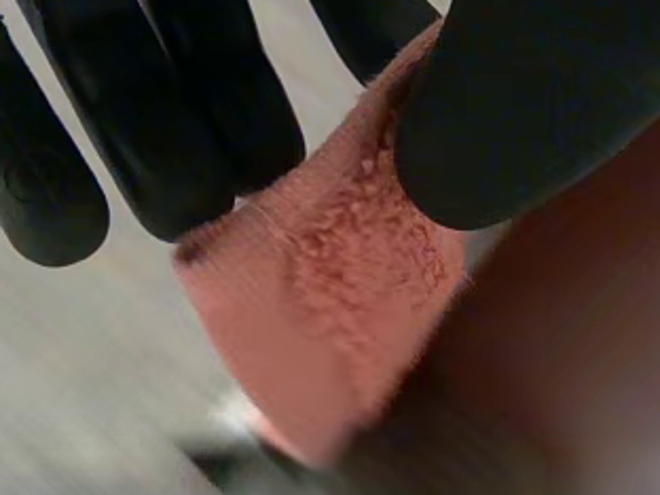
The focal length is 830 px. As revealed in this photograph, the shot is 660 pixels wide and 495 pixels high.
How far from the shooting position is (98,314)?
610mm

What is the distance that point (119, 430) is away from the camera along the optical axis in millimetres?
621

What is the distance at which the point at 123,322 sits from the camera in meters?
0.615

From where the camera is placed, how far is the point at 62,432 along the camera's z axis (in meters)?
0.611

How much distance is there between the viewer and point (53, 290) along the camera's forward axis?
60.1 centimetres

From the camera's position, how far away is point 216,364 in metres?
0.639

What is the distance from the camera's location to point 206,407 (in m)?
0.635

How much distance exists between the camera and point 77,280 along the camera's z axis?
604 mm

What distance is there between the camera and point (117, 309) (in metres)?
0.613
